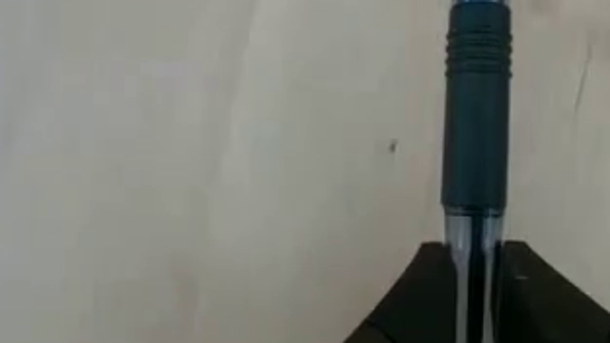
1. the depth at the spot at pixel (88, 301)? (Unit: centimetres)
14.2 cm
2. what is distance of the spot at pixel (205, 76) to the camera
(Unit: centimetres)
14.3 cm
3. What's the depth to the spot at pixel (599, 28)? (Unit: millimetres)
130 mm
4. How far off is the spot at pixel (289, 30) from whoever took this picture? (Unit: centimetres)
14.1 cm
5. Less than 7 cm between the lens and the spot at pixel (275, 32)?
No
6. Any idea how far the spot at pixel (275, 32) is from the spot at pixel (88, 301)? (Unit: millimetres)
70 mm
